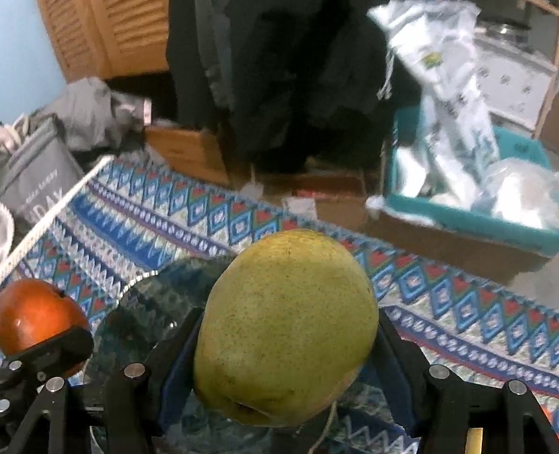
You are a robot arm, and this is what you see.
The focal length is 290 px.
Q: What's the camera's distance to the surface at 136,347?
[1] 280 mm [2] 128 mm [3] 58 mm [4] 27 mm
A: 1
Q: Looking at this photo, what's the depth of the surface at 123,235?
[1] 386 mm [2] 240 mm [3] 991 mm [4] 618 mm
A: 1
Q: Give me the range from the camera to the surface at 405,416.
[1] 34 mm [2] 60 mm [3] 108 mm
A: 2
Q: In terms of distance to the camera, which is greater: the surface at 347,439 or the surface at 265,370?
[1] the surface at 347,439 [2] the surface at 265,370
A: 1
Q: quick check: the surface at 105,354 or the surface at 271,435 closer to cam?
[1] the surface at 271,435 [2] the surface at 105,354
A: 1
